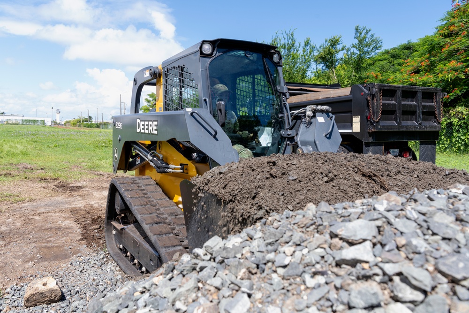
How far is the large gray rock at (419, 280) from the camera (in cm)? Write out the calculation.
Edge pixels: (401, 269), (433, 283)
Real size ≈ 16.4 cm
Size in the image = √((433 − 401)² + (283 − 269)²) = 35 px
Focal length ≈ 380 px
Depth = focal length × real size / size in the image = 380 × 16.4 / 35 = 178.1 cm
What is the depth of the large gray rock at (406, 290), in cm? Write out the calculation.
Edge pixels: (392, 276), (424, 298)
Real size ≈ 18.1 cm
Size in the image = √((424 − 392)² + (298 − 276)²) = 39 px
Depth = focal length × real size / size in the image = 380 × 18.1 / 39 = 176.4 cm
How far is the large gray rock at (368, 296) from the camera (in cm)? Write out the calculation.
Edge pixels: (349, 296), (383, 296)
Real size ≈ 16.4 cm
Size in the image = 383 − 349 = 34 px
Depth = focal length × real size / size in the image = 380 × 16.4 / 34 = 183.3 cm
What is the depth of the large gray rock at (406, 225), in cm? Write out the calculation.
Edge pixels: (393, 221), (415, 229)
Real size ≈ 13.2 cm
Size in the image = √((415 − 393)² + (229 − 221)²) = 23 px
Depth = focal length × real size / size in the image = 380 × 13.2 / 23 = 218.1 cm
